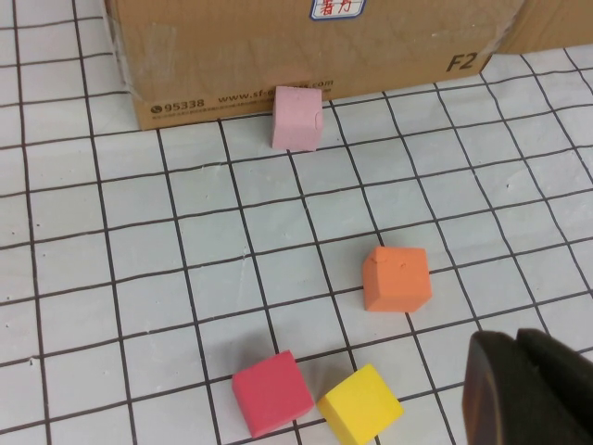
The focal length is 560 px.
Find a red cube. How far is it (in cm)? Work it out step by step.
Position in the image: (272, 391)
Edge pixels: (240, 408), (303, 379)
Apparent size = sqrt((303 - 240)**2 + (408 - 379)**2) = 69 px
True size ~ 4.1 cm
Distance = focal length * true size / apparent size = 560 * 4.1 / 69 = 33.3 cm
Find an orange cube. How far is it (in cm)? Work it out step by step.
Position in the image: (397, 278)
Edge pixels: (362, 279), (430, 279)
Apparent size = 430 - 362 = 68 px
True size ~ 4.8 cm
Distance = focal length * true size / apparent size = 560 * 4.8 / 68 = 39.5 cm
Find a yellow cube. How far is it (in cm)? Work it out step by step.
Position in the image: (360, 405)
Edge pixels: (331, 428), (388, 388)
Apparent size = sqrt((388 - 331)**2 + (428 - 388)**2) = 70 px
True size ~ 4.4 cm
Distance = focal length * true size / apparent size = 560 * 4.4 / 70 = 35.2 cm
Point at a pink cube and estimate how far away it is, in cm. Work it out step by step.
Position in the image: (297, 116)
Edge pixels: (296, 151), (298, 87)
Apparent size = sqrt((298 - 296)**2 + (151 - 87)**2) = 64 px
True size ~ 5.0 cm
Distance = focal length * true size / apparent size = 560 * 5.0 / 64 = 43.8 cm
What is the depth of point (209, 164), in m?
0.434
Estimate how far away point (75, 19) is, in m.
0.483
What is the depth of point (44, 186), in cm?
40.9
